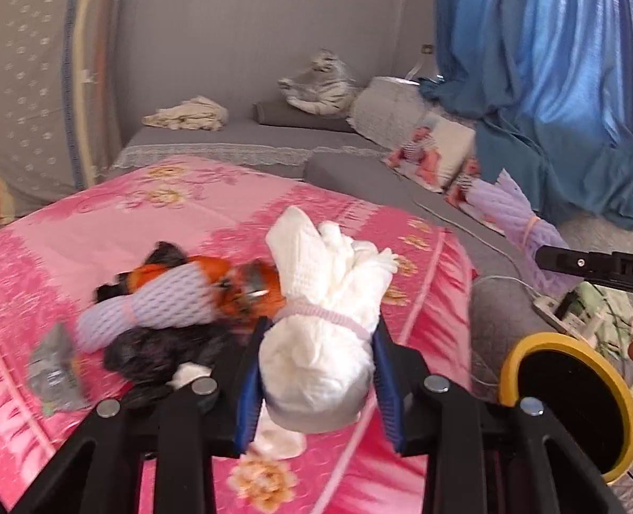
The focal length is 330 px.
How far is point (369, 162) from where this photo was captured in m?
1.538

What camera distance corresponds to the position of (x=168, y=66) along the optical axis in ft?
6.043

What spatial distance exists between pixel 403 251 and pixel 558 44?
1.423 m

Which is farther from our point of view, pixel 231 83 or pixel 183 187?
pixel 231 83

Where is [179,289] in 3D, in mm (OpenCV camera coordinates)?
(-114, 28, 252)

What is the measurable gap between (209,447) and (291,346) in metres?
0.039

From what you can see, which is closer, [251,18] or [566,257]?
[566,257]

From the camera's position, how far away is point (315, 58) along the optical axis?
1.939 meters

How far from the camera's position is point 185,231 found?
0.479 meters

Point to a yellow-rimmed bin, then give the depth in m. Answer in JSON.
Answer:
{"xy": [576, 391], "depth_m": 0.383}

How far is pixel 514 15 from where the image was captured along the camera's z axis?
3.498 ft

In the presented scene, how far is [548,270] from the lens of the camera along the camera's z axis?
206mm

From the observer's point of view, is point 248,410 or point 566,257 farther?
point 566,257

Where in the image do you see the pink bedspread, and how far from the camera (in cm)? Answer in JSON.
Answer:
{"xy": [54, 243], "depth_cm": 38.9}

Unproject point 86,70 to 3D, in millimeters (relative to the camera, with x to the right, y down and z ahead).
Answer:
(-1315, -1039, 1272)

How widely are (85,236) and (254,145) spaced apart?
1224 mm

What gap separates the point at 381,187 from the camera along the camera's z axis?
122.3 cm

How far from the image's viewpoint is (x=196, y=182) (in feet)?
2.127

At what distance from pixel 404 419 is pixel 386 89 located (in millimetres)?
2385
